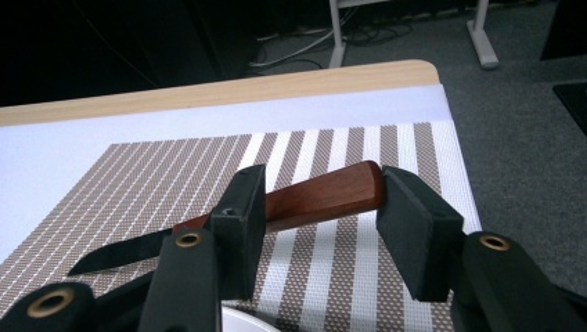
* **pixel (529, 125) depth value:** 44.9 inches
* **estimated depth of pixel (299, 108):** 10.4 inches
* **greater camera distance (pixel (553, 217), pixel (356, 50)):** pixel (356, 50)
* **pixel (312, 273) depth:** 6.1 inches
* **sensor-to-pixel (392, 104) distance:** 9.4 inches
* **direct distance pixel (392, 104)–pixel (40, 98):** 57.3 inches
